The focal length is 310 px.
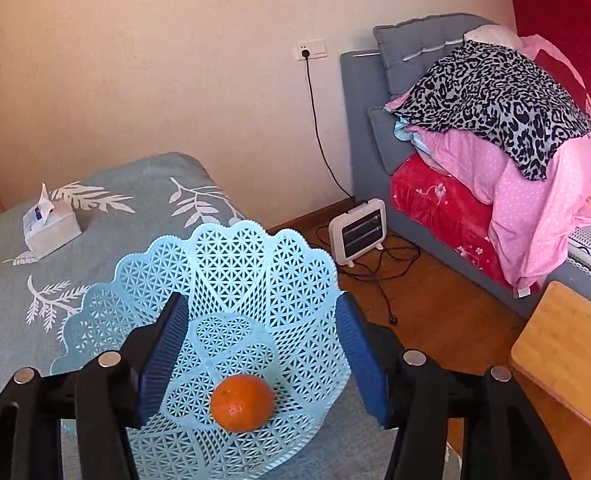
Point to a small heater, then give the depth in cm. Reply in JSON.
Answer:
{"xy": [358, 234], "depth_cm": 138.1}

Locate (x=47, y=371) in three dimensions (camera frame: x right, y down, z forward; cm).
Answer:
(-23.1, 13.3, 20.5)

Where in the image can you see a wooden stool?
(584, 374)

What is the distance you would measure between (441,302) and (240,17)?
4.772ft

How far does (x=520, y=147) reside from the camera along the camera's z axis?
0.777 m

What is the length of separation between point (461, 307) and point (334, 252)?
0.608 m

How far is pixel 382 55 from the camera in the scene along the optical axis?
126.5 cm

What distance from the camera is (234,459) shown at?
14.0 cm

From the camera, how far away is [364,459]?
0.473ft

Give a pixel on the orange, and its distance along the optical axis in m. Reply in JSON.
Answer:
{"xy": [241, 403], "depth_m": 0.157}

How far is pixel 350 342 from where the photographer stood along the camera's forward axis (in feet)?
0.333

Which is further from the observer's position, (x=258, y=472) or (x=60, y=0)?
(x=60, y=0)

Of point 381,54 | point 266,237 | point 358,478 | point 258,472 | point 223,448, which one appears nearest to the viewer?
point 258,472

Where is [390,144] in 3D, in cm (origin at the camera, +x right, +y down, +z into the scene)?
(46.1, -44.1, 136.9)

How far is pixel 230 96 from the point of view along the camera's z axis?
1199mm

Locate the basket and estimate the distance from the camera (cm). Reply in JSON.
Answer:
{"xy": [263, 254], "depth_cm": 25.2}

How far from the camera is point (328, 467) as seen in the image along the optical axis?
0.143m

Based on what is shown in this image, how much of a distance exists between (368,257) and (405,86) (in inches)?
34.08

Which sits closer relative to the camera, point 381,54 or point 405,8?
point 381,54

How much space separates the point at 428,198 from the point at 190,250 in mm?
1190

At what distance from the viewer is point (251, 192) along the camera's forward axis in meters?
1.454
